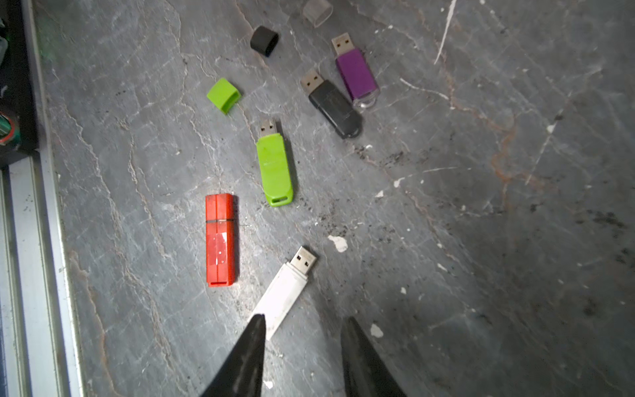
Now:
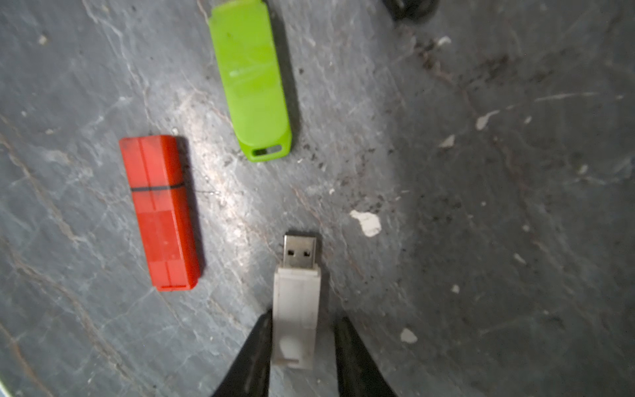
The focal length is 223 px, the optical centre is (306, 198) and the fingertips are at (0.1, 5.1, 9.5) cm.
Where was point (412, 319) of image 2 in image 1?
[377, 316]
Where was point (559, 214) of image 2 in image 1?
[458, 235]
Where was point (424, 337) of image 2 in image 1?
[388, 332]
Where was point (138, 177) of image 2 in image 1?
[211, 214]
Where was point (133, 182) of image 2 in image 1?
[207, 217]
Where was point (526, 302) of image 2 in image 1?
[456, 301]
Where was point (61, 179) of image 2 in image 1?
[167, 219]
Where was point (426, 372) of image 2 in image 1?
[394, 366]
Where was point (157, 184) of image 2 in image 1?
[220, 218]
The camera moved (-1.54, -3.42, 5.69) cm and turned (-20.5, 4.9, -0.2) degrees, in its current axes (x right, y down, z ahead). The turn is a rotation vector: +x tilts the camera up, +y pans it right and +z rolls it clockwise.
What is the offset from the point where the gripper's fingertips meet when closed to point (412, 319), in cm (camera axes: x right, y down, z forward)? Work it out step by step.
In image 1: (377, 316)
Lens distortion: small
With the camera's turn undone = (377, 316) rotated by (20.5, -4.9, 0.2) degrees = (350, 226)
Shift in y = 226 - 319 = -93 px
Pixels from centre = 226 - 198 = 28 px
Depth = (focal length × move down - pixels from centre × move ahead) / shift = (223 × (-3.42) - 28 × 5.69) / (-93) = (-762.66 - 159.32) / (-93) = -921.98 / (-93) = 9.9 cm
Right of the camera ≈ 4.7 cm
Down from the camera ≈ 5.0 cm
From the fingertips = (right, down, depth) - fingertips = (4.7, 5.0, 9.9) - (0.1, 5.1, 9.5) = (4.6, -0.1, 0.4) cm
Would the fingertips close on that exact spot? maybe
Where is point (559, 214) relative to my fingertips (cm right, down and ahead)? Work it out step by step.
In image 1: (458, 235)
Lens distortion: small
With the camera's turn undone = (458, 235) rotated by (20.5, -4.9, 0.2) degrees = (432, 155)
Shift in x = 432 - 559 = -127 px
Pixels from centre = 432 - 306 = 126 px
Depth = (focal length × move right - pixels from centre × move ahead) / shift = (223 × (-1.54) - 126 × 5.69) / (-127) = (-343.42 - 716.94) / (-127) = -1060.36 / (-127) = 8.3 cm
Right of the camera = (x - centre x) × depth / focal length = (559 - 306) × 8.3 / 223 = 9.4 cm
Down from the camera = (y - centre y) × depth / focal length = (214 - 198) × 8.3 / 223 = 0.6 cm
From the fingertips = (right, down, depth) - fingertips = (9.4, 0.6, 8.3) - (0.1, 5.1, 9.5) = (9.3, -4.5, -1.2) cm
Would the fingertips close on that exact spot? no
